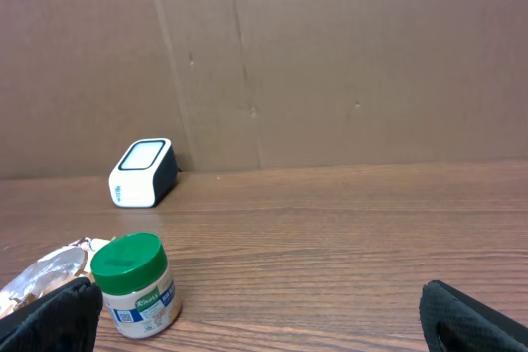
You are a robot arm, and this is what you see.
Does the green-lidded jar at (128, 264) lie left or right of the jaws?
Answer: left
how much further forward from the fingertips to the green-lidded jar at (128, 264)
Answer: 15.9 cm
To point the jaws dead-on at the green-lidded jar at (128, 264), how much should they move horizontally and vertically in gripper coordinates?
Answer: left 12.6 cm, then down 12.1 cm
